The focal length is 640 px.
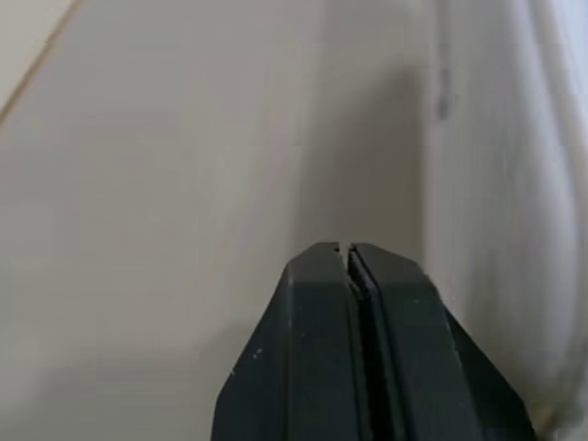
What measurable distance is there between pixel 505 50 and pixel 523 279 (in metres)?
0.04

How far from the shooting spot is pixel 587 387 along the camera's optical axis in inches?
2.46

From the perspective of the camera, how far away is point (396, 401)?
0.206 feet

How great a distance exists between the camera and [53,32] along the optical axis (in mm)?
290

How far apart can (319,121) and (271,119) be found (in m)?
0.02

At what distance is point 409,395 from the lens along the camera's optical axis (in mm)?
63

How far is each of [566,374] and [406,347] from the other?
16 millimetres

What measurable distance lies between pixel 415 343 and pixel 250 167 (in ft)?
0.48

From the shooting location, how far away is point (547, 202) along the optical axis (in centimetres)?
6.9

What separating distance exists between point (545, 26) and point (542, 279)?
3.6 cm

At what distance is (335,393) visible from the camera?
62 mm

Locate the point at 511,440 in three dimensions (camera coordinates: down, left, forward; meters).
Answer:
(0.022, -0.022, 0.063)

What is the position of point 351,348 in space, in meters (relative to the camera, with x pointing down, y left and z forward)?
(0.014, -0.006, 0.068)

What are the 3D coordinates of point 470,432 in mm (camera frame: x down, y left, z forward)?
(21, -17, 61)

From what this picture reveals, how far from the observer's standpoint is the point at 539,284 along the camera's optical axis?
0.221 feet

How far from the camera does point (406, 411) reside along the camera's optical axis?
6.1cm

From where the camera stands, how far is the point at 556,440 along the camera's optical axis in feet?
0.21
